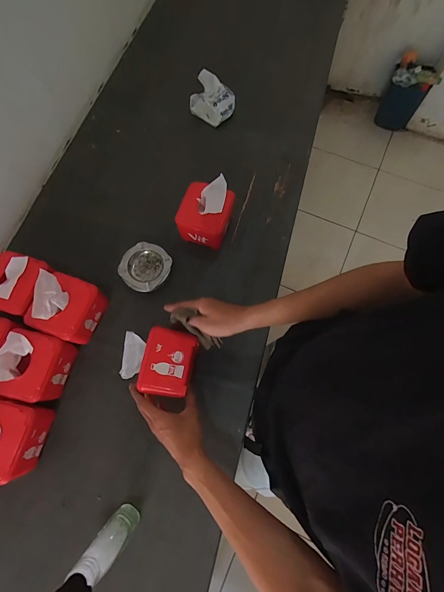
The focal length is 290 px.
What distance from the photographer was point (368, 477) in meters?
0.231

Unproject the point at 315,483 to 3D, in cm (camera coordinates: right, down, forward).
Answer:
(9.8, 19.8, 30.2)

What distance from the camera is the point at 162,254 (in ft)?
2.311

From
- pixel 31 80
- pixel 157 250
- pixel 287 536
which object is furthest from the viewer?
pixel 31 80

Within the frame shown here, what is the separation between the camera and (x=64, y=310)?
59.9 cm

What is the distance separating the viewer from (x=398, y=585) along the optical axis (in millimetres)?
182

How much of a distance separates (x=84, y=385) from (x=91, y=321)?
0.145m

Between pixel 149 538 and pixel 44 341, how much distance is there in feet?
1.362

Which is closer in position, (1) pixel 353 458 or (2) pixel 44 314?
(1) pixel 353 458

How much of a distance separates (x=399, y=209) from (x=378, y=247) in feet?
0.720

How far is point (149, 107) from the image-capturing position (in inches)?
38.36

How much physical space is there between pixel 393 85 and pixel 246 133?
1413 mm

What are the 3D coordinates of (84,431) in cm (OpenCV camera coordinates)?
(-29.6, 29.0, 61.6)

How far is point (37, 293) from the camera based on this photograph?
0.554 metres

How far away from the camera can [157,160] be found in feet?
3.231

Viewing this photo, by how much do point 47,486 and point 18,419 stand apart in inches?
6.54

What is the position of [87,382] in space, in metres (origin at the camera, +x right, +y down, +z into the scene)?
(-0.300, 0.193, 0.643)

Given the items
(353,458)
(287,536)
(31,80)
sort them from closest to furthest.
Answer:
1. (353,458)
2. (287,536)
3. (31,80)

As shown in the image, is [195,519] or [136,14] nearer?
[195,519]

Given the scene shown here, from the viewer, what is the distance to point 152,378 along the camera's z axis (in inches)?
20.82

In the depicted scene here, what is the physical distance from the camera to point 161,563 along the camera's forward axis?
0.510m

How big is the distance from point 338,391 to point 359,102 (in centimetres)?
221.7

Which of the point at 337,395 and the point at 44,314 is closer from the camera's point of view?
the point at 337,395
